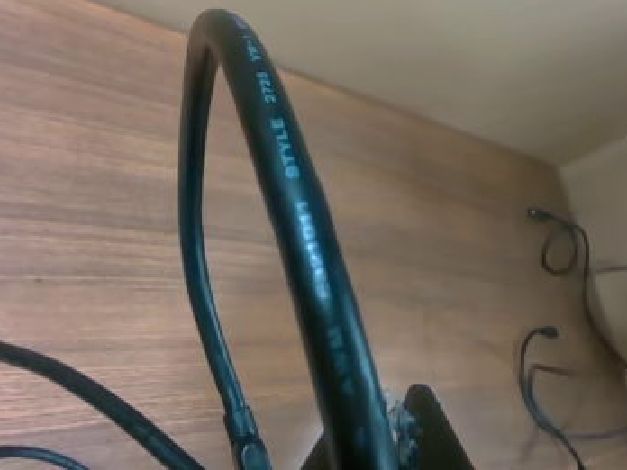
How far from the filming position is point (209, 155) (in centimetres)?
59.1

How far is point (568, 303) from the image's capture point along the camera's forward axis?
2.968ft

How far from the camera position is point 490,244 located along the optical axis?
83.4 centimetres

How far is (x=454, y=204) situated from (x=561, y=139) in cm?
30.0

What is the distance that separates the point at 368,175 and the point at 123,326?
0.355 metres

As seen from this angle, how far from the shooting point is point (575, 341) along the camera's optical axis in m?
0.879

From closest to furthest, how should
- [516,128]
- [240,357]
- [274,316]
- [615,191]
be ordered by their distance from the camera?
[240,357]
[274,316]
[516,128]
[615,191]

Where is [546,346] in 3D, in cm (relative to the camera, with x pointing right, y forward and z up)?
(34.3, 82.6, -16.5)

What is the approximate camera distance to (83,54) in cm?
55.0

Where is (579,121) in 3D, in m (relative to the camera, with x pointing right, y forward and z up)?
(0.441, 0.912, 0.188)

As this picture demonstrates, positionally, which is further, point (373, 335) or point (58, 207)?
point (373, 335)

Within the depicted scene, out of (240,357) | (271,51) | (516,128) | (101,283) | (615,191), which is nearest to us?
(101,283)

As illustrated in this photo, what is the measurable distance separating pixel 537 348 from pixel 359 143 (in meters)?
0.392

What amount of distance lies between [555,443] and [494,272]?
0.795 ft

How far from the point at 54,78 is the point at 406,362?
44.2 centimetres

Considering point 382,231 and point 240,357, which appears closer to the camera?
point 240,357

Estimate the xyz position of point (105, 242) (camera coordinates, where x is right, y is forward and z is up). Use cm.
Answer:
(-16.5, 50.0, -0.5)

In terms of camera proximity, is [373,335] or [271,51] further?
[271,51]

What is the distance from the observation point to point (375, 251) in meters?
0.685

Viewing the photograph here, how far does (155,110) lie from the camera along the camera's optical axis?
22.60 inches

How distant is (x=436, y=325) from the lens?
27.55 inches

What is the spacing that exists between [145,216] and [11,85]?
0.481 ft

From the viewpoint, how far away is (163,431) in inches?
18.51
